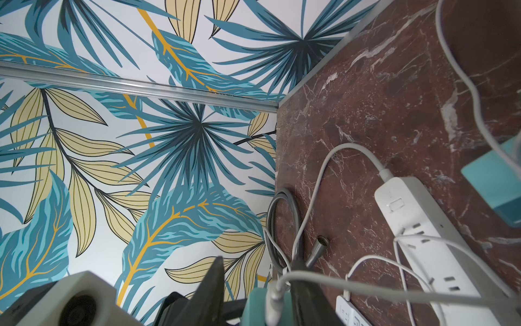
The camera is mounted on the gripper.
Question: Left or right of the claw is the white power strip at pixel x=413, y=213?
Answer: Right, no doubt.

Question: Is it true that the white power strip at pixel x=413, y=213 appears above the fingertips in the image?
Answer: Yes.

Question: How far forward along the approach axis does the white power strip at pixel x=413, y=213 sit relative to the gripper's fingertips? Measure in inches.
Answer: 3.0 inches.

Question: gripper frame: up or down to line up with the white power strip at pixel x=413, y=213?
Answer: It's down in the gripper's frame.

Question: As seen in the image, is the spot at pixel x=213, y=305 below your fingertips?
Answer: Yes.

